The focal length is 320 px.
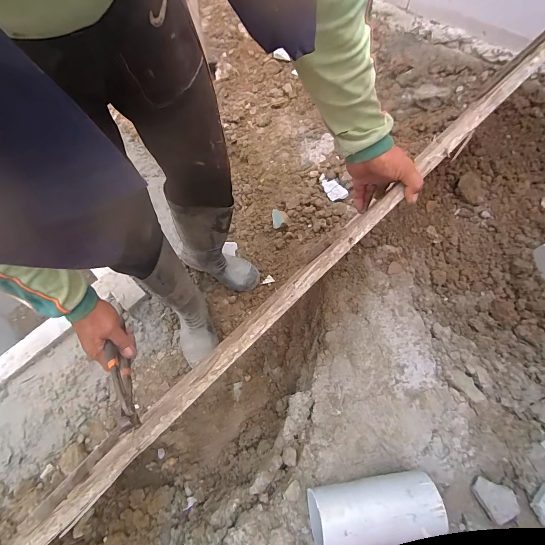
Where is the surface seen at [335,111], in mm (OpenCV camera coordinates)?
(85, -217, 426)

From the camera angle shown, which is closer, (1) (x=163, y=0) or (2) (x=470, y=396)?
(1) (x=163, y=0)

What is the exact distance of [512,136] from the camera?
1003 mm

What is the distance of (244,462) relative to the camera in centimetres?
64.3

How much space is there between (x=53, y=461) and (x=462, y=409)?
0.95 m

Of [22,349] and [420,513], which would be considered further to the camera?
[22,349]

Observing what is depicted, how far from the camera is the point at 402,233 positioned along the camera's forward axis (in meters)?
0.83

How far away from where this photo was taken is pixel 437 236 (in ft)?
2.75

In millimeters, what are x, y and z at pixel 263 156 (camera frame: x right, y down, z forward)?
(-29, -388, 1057)

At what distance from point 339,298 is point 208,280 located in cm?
46.0

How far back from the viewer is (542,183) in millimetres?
970

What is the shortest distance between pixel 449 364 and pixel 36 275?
728mm

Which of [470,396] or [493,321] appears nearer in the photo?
[470,396]

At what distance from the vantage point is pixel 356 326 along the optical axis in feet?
2.31

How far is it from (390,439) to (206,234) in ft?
1.95

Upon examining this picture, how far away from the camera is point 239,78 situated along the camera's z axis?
1.17 metres

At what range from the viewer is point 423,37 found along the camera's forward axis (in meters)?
1.14

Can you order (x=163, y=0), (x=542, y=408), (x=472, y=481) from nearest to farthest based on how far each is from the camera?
(x=163, y=0) < (x=472, y=481) < (x=542, y=408)

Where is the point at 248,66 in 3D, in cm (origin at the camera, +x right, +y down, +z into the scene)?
(-8.9, -77.6, 119.1)

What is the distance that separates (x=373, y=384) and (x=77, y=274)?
1.843 feet

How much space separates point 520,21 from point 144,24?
114.8 centimetres

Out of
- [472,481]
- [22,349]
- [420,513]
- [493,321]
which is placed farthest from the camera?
[22,349]

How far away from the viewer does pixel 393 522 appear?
467 mm
